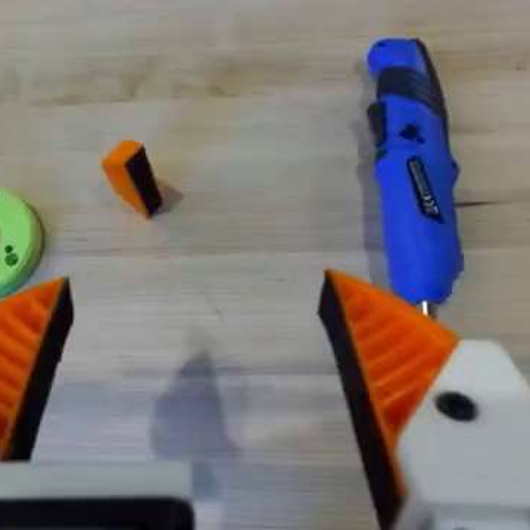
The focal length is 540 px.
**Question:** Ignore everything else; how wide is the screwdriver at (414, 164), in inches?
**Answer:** roughly 2.2 inches

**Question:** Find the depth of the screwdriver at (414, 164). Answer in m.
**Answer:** The screwdriver at (414, 164) sits about 0.365 metres away.

